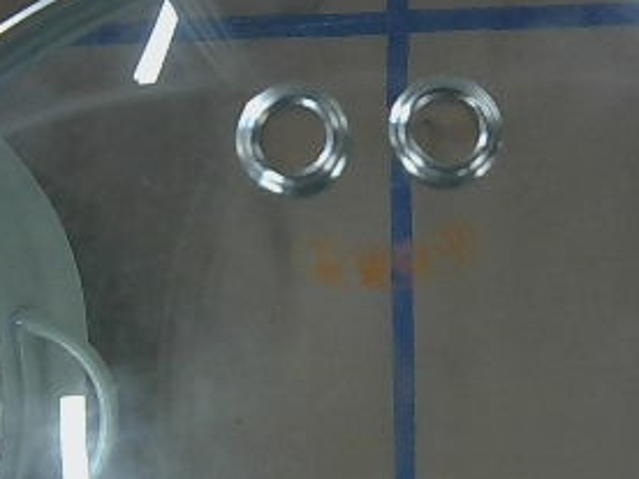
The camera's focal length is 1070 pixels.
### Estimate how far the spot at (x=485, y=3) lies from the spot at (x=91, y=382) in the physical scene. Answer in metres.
Approx. 0.226 m

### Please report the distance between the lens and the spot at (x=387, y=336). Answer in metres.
Approx. 0.496 m

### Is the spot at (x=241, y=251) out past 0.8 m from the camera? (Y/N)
N

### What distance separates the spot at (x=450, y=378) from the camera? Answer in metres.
Approx. 0.486 m

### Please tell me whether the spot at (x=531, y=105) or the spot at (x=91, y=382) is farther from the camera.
The spot at (x=531, y=105)

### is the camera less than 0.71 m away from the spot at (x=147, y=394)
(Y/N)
Y

